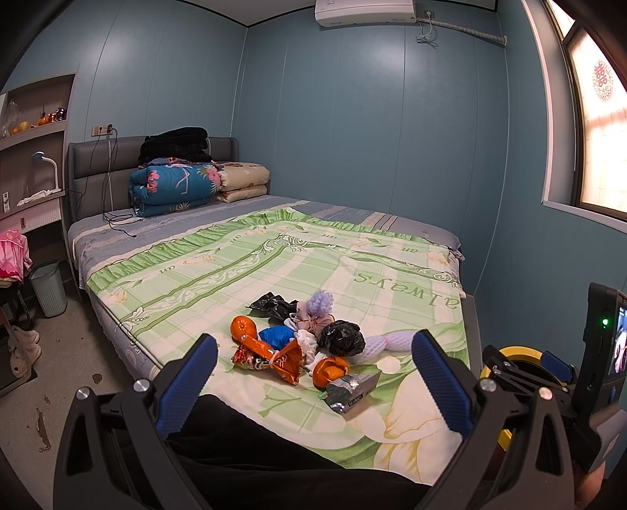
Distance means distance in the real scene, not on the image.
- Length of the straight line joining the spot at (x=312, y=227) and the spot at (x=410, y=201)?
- ~0.98 m.
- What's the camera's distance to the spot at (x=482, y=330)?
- ~1.17 m.
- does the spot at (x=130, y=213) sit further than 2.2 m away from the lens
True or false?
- False.
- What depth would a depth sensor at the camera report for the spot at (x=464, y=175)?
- ~1.45 m.
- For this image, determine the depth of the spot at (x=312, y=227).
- ~1.19 m.
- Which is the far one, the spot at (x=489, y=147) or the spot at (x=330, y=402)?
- The spot at (x=489, y=147).
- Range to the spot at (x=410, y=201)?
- ~1.73 m.
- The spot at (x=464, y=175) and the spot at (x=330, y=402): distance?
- ~1.80 m.
